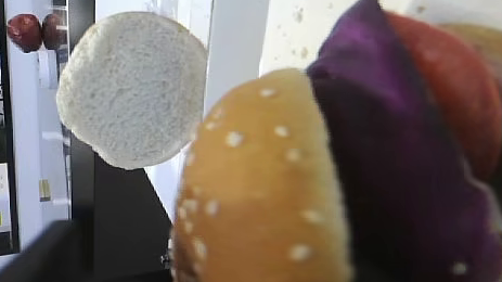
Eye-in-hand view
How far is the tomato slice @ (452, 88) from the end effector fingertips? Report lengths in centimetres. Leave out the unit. 6.8
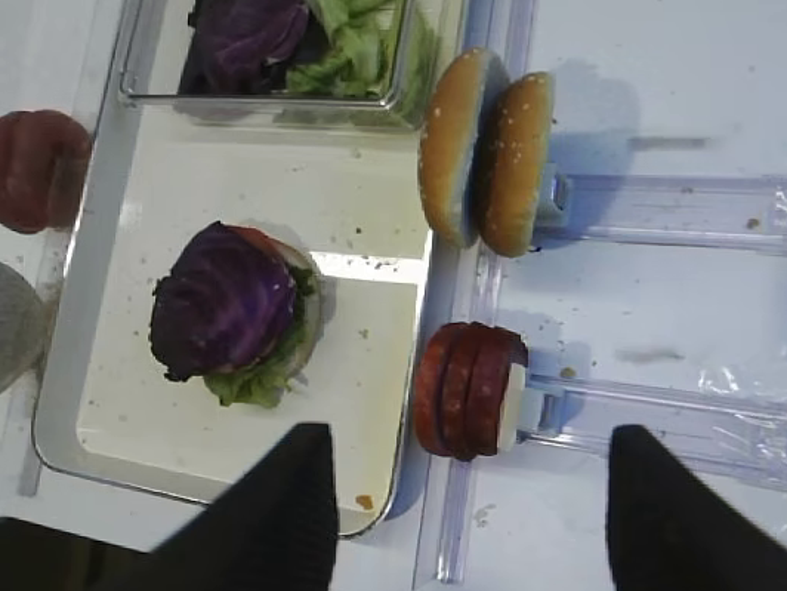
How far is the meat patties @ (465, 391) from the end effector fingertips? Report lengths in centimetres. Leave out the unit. 21.1
